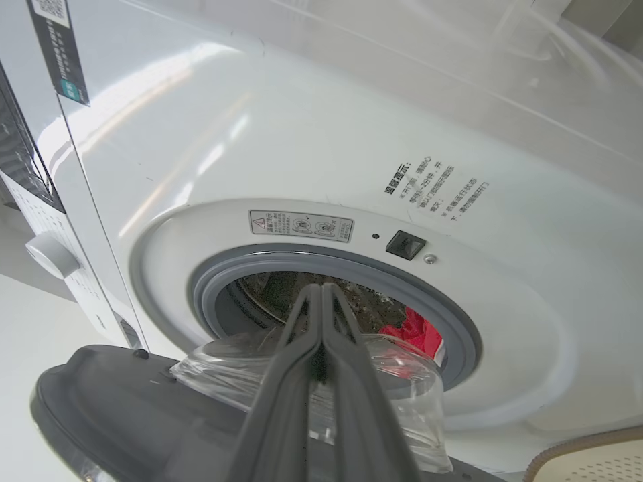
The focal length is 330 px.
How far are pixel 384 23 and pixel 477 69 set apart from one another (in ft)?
0.168

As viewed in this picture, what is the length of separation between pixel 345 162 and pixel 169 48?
0.096 meters

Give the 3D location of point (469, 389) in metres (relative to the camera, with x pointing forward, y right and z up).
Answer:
(0.354, 0.164, -0.166)

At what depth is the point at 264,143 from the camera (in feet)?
0.573

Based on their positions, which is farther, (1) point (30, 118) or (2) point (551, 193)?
(1) point (30, 118)

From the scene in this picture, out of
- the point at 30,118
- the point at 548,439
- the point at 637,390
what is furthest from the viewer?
the point at 548,439

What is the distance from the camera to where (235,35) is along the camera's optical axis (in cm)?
14.3

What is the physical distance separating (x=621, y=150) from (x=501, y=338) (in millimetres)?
180

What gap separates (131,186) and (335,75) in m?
0.162

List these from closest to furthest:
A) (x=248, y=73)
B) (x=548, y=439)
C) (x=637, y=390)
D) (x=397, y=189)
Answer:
(x=248, y=73), (x=397, y=189), (x=637, y=390), (x=548, y=439)

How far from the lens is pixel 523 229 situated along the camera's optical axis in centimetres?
17.6

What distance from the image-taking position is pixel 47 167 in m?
0.243

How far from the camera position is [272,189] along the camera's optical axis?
196mm

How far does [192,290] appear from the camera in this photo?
349mm

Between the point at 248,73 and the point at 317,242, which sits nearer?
the point at 248,73

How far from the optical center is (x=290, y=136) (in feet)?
0.552

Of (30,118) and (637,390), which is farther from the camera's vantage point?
(637,390)

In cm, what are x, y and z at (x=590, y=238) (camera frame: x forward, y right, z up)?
(17.0, 13.9, 0.1)

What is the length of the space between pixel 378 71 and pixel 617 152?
11.1cm

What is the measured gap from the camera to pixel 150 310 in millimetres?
382

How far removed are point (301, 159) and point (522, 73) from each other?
115 millimetres

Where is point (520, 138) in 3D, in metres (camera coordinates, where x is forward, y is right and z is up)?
(0.146, 0.086, 0.044)

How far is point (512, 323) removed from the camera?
0.259 metres
